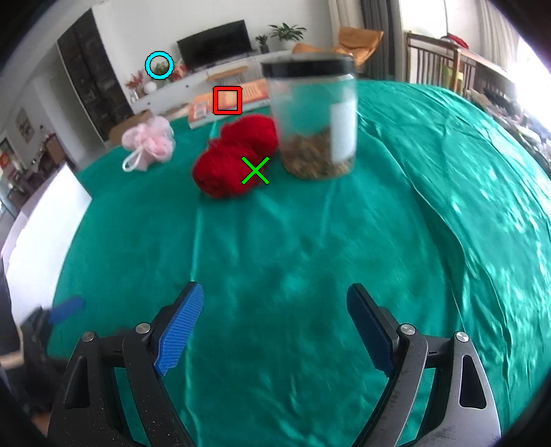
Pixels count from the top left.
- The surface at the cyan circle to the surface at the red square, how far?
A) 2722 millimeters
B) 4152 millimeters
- A)
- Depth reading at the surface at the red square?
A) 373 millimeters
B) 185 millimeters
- A)
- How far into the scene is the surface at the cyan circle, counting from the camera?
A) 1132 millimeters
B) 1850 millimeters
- B)
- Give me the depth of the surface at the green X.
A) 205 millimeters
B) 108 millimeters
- A)
